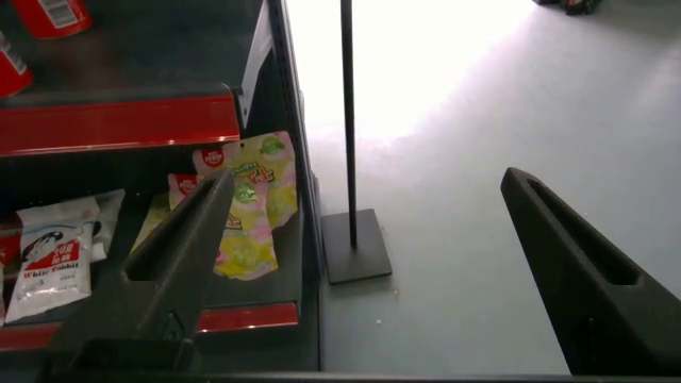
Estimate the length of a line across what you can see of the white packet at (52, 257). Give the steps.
Real size ≈ 21.2 cm
Edges: (47, 310), (58, 203)
Size in the image = √((58 − 47)² + (310 − 203)²) = 108 px
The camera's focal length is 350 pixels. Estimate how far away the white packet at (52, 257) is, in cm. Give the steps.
Depth = focal length × real size / size in the image = 350 × 21.2 / 108 = 68.7 cm
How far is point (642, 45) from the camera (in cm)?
224.8
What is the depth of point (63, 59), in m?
0.37
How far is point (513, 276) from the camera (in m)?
1.24
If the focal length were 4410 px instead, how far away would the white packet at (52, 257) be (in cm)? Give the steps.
Depth = focal length × real size / size in the image = 4410 × 21.2 / 108 = 865.7 cm
